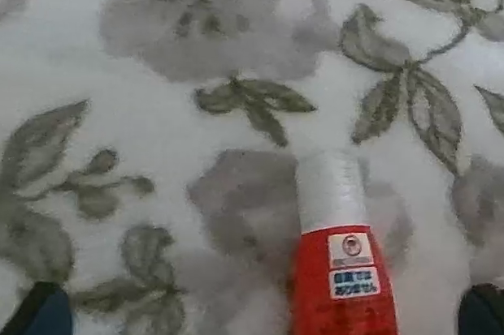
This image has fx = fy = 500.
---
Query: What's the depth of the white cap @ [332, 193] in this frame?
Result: About 13.5 cm from the camera.
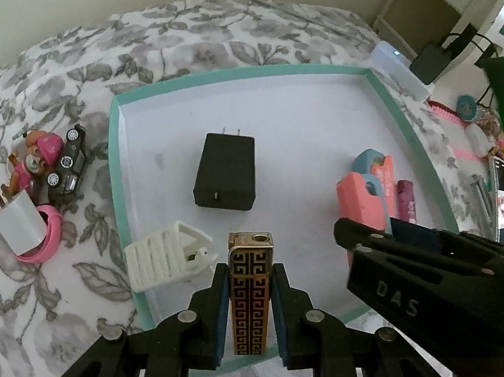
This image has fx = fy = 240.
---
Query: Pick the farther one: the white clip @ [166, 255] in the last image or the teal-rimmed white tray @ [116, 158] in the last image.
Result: The teal-rimmed white tray is more distant.
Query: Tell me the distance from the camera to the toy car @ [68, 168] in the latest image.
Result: The depth is 15.5 cm.
